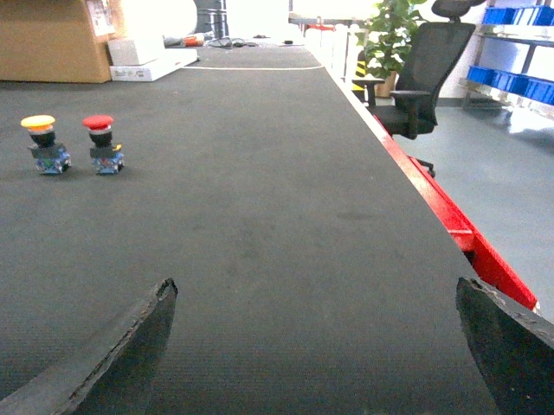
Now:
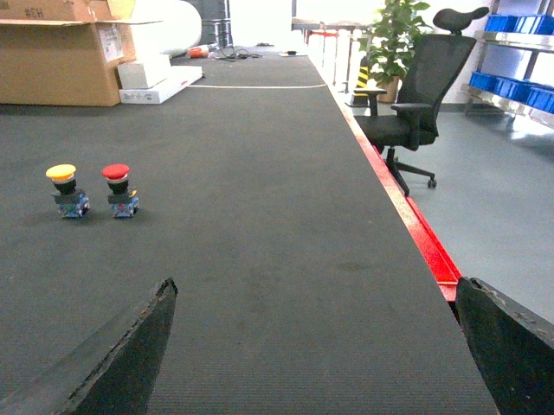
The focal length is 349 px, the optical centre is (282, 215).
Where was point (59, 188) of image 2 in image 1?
[36, 139]
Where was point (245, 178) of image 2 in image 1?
[239, 142]
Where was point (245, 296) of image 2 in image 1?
[236, 242]
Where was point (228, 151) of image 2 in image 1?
[221, 120]
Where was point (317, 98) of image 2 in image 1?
[314, 78]
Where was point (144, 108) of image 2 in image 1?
[136, 85]
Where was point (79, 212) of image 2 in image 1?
[59, 168]
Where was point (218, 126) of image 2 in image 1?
[212, 99]
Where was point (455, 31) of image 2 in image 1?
[454, 18]
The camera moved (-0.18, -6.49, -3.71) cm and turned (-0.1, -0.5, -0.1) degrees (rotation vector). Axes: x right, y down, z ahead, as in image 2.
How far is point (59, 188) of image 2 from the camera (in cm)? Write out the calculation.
Same point in image 1: (36, 139)
Lens distortion: small
Without the rotation = (36, 139) rotated by (0.1, 0.5, 0.1) degrees = (41, 138)
Disparity in y = 138 - 188 = -50 px
Pixels from centre = 138 - 215 = -77 px
Depth = (focal length × move down - pixels from centre × move ahead) / disparity = (349 × (-6.49) - (-77) × (-3.71)) / (-50) = (-2265.01 - 285.67) / (-50) = -2550.68 / (-50) = 51.0 cm
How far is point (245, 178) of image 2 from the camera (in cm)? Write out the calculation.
Same point in image 1: (239, 142)
Lens distortion: small
Without the rotation = (239, 142) rotated by (0.1, 0.5, 0.1) degrees = (242, 141)
Disparity in y = 141 - 178 = -37 px
Pixels from centre = 141 - 215 = -74 px
Depth = (focal length × move down - pixels from centre × move ahead) / disparity = (349 × (-6.49) - (-74) × (-3.71)) / (-37) = (-2265.01 - 274.54) / (-37) = -2539.55 / (-37) = 68.6 cm
